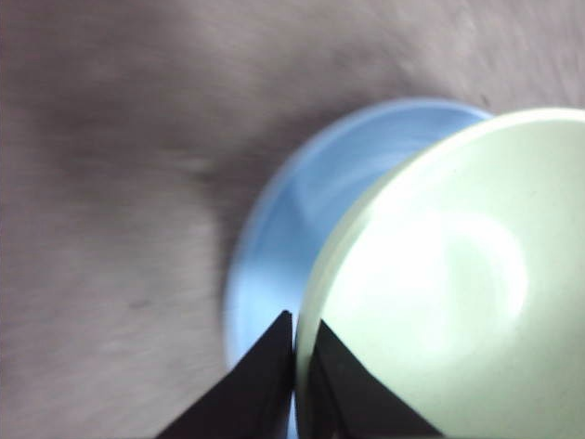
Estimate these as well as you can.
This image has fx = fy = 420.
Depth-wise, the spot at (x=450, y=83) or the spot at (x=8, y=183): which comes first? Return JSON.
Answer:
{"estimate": "spot at (x=8, y=183)"}
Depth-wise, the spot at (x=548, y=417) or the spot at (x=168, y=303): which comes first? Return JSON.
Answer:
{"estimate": "spot at (x=548, y=417)"}
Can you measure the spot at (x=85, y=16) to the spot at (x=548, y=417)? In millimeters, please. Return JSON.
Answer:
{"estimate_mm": 249}
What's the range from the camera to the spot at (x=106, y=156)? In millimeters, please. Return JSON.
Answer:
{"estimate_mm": 192}
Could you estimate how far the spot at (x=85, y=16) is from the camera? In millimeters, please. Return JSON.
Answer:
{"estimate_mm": 189}
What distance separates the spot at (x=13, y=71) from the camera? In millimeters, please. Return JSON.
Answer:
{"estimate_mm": 181}
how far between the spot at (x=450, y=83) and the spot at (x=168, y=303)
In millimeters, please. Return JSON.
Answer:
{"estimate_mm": 194}
